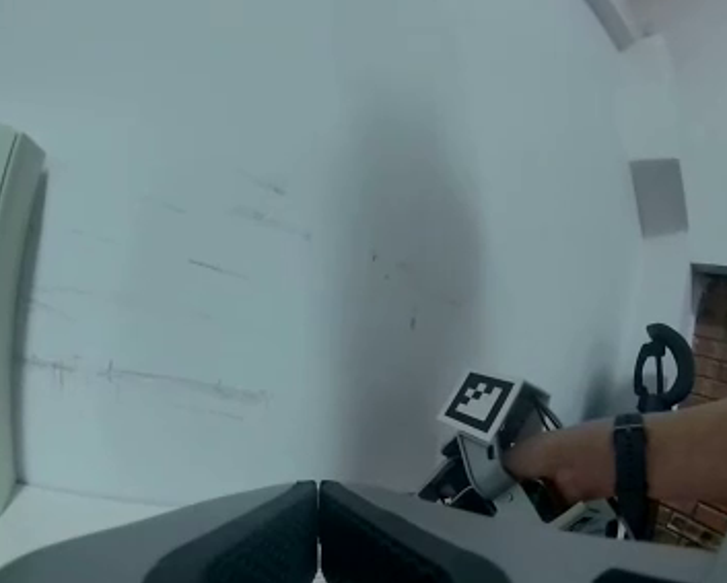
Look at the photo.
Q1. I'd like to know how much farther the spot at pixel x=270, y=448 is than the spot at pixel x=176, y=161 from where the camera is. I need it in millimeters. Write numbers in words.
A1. Sixty-three millimetres

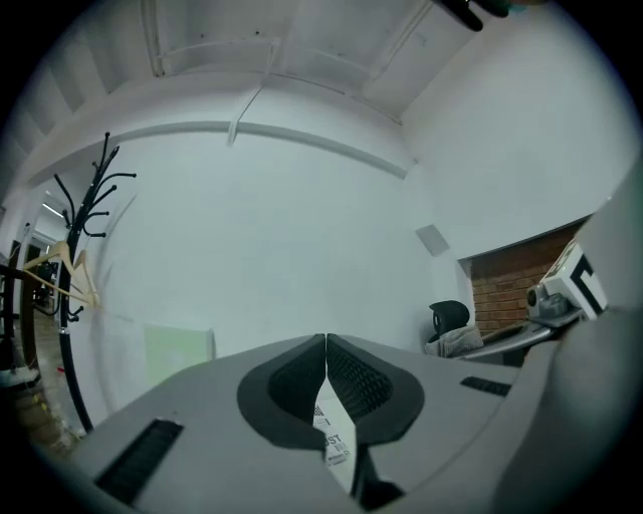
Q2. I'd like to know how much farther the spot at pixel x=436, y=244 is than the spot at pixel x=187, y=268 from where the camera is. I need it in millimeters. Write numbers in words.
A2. Four hundred thirty-six millimetres

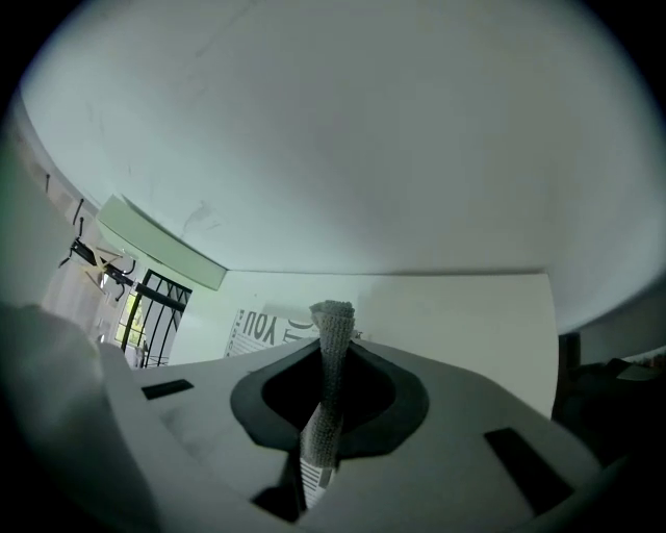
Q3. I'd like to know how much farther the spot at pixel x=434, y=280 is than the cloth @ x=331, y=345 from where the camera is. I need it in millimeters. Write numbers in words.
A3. Thirty-nine millimetres

